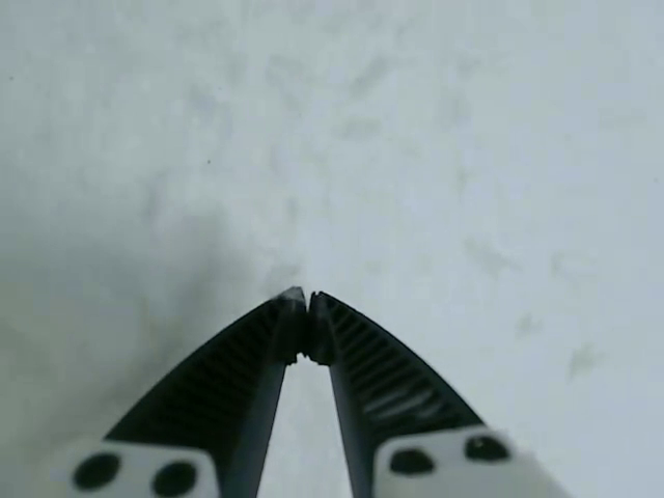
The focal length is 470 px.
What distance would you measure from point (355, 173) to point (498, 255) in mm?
75

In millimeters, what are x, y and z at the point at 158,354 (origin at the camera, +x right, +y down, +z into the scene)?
(-55, 37, 156)

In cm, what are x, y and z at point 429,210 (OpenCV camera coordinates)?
(4.3, -1.3, 19.9)

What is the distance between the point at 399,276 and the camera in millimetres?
191

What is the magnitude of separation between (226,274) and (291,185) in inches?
1.63

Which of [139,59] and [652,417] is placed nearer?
[139,59]

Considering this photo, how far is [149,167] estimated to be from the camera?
0.530 ft

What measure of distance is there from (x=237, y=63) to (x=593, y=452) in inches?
8.84

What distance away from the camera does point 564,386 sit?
20.9cm

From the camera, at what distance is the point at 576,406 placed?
210mm

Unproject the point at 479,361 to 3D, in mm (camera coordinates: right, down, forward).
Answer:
(63, 49, 195)

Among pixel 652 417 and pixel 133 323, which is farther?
pixel 652 417

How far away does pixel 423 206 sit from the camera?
198 millimetres

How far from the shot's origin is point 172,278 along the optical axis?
0.160m

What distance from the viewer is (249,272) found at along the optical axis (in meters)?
0.169

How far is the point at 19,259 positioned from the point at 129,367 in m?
0.047

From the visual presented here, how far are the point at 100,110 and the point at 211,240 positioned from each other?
56 mm

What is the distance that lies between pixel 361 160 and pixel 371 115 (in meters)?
0.020

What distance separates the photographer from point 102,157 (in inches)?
6.17

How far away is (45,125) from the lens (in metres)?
0.152

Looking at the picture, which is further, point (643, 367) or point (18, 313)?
point (643, 367)
